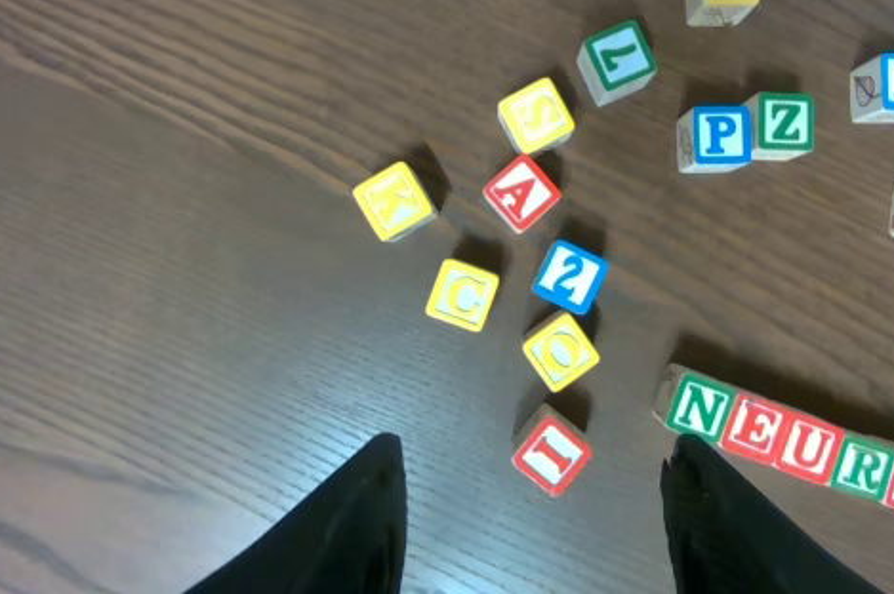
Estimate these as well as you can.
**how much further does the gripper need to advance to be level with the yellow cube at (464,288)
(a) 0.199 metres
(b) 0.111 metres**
(a)

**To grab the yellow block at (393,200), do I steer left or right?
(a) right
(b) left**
(b)

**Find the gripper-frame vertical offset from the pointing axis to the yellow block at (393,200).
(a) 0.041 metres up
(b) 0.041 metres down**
(b)

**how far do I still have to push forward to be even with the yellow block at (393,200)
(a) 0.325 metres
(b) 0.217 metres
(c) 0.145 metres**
(b)

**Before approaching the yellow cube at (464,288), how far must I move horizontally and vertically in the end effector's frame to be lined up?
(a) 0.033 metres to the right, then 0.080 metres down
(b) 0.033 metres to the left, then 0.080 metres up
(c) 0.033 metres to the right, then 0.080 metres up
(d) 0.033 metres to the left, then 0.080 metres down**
(d)

